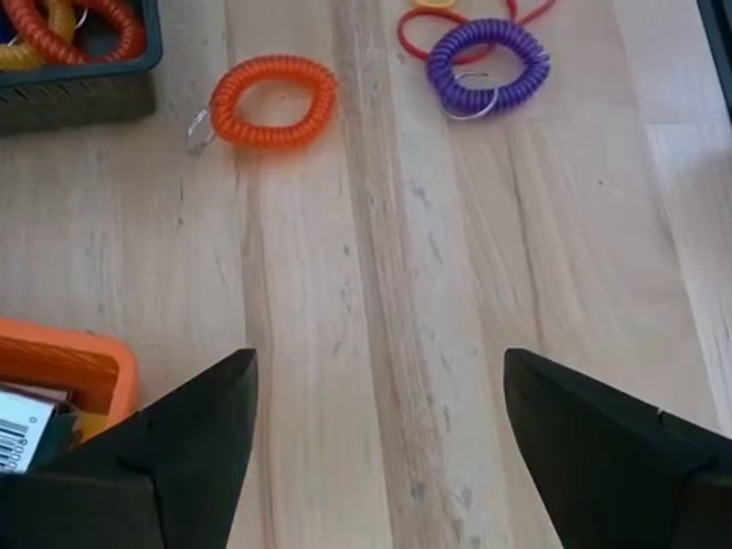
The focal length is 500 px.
Suppose a gust pushed the orange coil at pixel (293, 69) leftward in the camera's view. Would that bring it nearer to the purple coil at pixel (484, 31) side to side?
1: yes
2: no
Answer: 2
Suppose a bug flipped the camera feed horizontally. Would the purple coil at pixel (484, 31) then show up to the left or right of the orange coil at pixel (293, 69)?
1: right
2: left
Answer: 2
